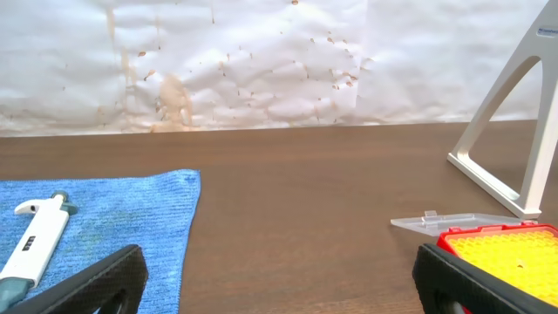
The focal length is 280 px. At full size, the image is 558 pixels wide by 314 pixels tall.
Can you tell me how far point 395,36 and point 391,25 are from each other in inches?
0.94

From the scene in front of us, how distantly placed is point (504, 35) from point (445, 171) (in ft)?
1.256

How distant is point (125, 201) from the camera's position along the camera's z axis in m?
0.395

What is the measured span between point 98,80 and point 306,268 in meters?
0.535

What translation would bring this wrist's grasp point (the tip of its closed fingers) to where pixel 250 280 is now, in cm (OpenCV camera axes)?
(-2.4, 9.1, 19.5)

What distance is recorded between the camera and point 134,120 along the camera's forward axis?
60.1cm

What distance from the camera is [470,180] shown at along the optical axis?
46.0 cm

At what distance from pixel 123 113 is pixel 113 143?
0.233 ft

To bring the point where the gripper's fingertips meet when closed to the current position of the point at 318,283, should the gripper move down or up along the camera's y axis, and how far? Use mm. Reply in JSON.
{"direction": "down", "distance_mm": 93}

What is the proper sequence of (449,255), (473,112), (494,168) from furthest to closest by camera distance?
(473,112) → (494,168) → (449,255)

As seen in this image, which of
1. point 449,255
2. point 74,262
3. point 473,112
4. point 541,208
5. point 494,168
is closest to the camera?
point 449,255

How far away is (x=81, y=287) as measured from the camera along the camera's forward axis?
0.234 feet

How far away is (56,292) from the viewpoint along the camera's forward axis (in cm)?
6.8

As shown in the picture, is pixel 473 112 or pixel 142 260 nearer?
pixel 142 260

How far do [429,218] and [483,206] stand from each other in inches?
3.96

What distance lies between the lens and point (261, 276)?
296mm

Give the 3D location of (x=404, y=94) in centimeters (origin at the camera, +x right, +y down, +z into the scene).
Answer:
(30.0, -14.5, 64.5)

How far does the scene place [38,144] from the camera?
55.3cm

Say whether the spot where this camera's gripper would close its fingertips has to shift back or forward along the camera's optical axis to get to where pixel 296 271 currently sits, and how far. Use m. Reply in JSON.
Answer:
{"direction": "forward", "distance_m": 0.205}

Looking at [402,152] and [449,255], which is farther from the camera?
[402,152]

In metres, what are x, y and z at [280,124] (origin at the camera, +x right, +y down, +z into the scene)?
(0.016, -0.076, 0.641)

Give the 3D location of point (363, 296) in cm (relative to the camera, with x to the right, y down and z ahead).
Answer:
(8.8, 13.7, 27.6)

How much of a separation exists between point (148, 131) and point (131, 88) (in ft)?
0.311

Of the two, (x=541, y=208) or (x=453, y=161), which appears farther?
(x=453, y=161)

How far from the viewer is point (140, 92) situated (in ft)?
1.894

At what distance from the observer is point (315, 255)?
1.054 ft

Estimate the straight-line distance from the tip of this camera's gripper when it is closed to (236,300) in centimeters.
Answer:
20.6
